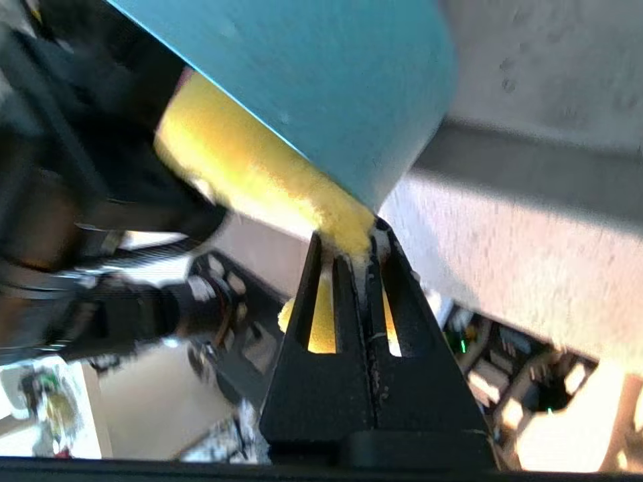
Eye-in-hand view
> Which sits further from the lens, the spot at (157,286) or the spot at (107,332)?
The spot at (157,286) is the more distant one.
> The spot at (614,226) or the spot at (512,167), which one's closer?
The spot at (614,226) is closer to the camera.
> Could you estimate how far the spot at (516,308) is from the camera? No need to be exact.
Looks like 14 inches.
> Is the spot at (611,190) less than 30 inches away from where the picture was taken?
yes
